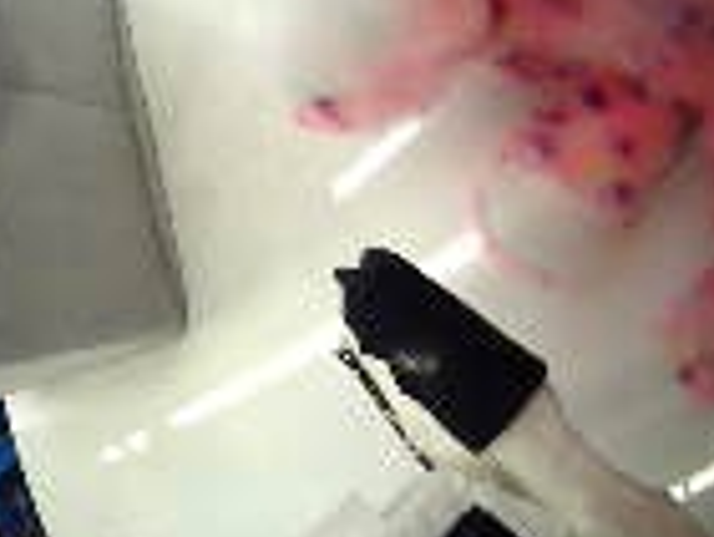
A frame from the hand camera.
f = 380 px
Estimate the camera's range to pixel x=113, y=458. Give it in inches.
About 8.1 inches from the camera.
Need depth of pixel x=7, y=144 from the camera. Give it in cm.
It's about 9.9 centimetres away.
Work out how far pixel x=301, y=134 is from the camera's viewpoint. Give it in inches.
About 4.8 inches.
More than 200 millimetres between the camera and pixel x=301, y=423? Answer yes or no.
no
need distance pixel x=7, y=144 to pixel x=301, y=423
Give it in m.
Roughly 0.153 metres in a straight line.
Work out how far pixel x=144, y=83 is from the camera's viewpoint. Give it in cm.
That's 16.6 centimetres.
